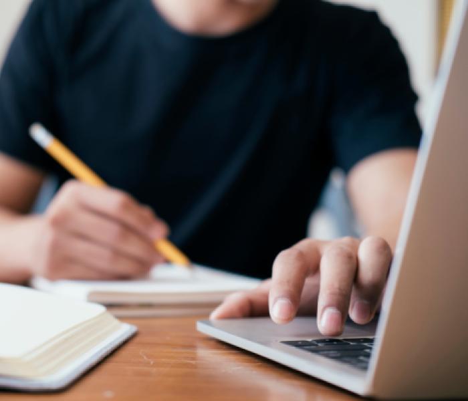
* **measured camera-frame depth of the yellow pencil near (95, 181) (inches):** 29
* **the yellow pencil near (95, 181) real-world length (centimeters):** 17
